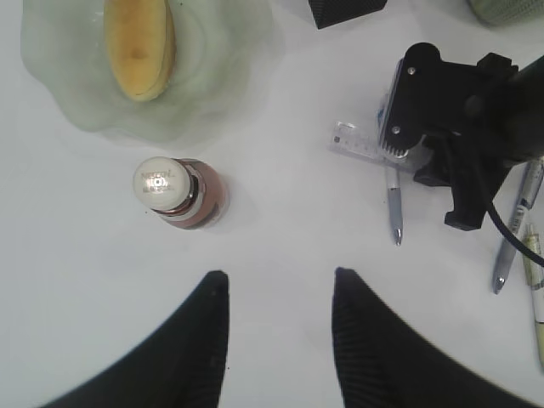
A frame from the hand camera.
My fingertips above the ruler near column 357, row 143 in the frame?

no

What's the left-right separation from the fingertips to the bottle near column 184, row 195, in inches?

2.3 inches left

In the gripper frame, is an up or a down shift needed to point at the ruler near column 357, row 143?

down

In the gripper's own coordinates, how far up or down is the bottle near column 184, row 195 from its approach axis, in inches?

0.9 inches down

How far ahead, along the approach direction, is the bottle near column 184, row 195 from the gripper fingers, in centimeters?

13.7 centimeters

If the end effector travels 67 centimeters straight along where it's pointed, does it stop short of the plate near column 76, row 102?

no

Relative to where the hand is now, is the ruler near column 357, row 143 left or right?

right

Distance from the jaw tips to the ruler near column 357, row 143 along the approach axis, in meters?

0.306 meters

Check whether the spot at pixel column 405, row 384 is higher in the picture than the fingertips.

no

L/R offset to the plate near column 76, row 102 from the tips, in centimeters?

17.8 centimeters left

